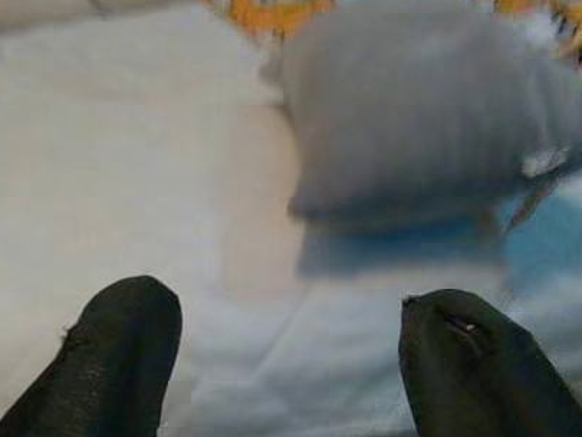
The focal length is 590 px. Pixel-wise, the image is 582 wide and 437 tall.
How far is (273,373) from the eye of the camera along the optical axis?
1.393 feet

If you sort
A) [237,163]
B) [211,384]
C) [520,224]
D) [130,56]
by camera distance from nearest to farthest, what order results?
[211,384] → [520,224] → [237,163] → [130,56]

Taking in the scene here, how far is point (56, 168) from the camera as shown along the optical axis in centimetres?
65.4

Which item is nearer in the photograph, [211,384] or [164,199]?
[211,384]

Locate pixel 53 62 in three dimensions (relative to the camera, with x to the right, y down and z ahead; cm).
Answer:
(-41.1, -27.0, 101.1)

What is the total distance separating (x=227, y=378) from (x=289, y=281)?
0.10 m

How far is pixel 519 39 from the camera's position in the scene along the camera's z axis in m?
0.45

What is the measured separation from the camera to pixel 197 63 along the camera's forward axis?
3.116 feet

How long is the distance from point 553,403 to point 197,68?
922 millimetres

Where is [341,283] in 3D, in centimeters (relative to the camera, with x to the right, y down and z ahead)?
(4.0, 5.3, 47.2)

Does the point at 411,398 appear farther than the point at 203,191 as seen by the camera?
No

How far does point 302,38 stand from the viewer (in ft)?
2.04

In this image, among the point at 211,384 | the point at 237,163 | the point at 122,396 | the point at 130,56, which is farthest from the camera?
the point at 130,56

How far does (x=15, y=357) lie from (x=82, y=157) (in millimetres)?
318

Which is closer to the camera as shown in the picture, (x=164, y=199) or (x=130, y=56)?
(x=164, y=199)

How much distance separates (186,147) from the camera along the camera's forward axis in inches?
27.10

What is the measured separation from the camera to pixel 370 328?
449mm

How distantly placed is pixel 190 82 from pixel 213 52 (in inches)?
5.47

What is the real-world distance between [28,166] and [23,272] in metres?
0.22

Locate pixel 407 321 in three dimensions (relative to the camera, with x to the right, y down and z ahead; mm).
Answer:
(20, 18, 105)

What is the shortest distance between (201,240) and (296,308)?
0.387 ft

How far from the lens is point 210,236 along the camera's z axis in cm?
52.6

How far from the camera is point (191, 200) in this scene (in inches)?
22.85
